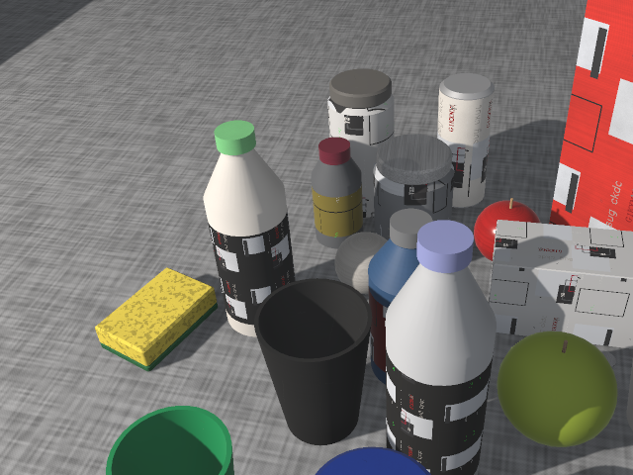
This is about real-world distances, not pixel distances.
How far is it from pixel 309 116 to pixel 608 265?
0.49 meters

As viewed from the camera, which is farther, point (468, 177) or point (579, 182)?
point (468, 177)

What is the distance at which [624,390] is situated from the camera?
53.9 centimetres

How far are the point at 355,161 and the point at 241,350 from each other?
219mm

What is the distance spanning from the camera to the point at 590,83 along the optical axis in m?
0.58

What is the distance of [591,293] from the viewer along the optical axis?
54.5cm

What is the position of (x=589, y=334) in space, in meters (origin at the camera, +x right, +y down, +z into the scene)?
(0.226, 0.080, 0.572)

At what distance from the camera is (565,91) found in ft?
3.06

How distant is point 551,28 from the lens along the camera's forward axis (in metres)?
1.10

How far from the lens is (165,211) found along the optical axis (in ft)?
2.54

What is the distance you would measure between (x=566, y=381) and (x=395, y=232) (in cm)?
15.1

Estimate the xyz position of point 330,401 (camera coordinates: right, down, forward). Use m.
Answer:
(0.010, 0.112, 0.479)

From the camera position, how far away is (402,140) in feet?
2.14

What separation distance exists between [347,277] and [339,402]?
0.16m

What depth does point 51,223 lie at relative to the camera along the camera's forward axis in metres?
0.77

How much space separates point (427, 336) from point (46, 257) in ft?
1.57

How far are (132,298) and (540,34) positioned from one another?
0.79m

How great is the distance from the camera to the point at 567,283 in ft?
1.79

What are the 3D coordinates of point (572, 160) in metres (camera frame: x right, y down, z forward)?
(0.232, -0.070, 0.630)
